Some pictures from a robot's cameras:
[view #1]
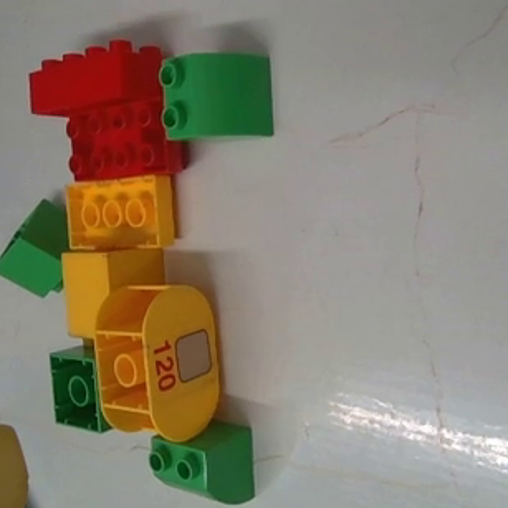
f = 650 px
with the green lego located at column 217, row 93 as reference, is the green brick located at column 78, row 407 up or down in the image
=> down
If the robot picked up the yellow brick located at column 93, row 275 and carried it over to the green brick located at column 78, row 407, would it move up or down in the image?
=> down
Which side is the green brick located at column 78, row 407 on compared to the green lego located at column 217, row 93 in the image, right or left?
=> left
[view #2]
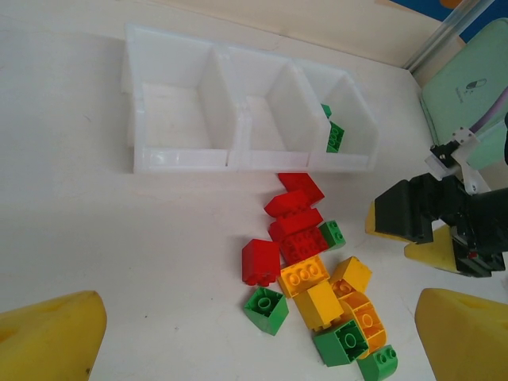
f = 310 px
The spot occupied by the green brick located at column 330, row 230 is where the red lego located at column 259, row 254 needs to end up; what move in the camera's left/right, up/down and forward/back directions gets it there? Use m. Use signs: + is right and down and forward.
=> [0.090, -0.017, 0.064]
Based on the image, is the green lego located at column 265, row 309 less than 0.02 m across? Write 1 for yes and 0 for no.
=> 0
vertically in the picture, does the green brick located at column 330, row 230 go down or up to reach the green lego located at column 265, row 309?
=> down
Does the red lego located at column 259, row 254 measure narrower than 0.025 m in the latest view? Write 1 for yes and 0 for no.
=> 0
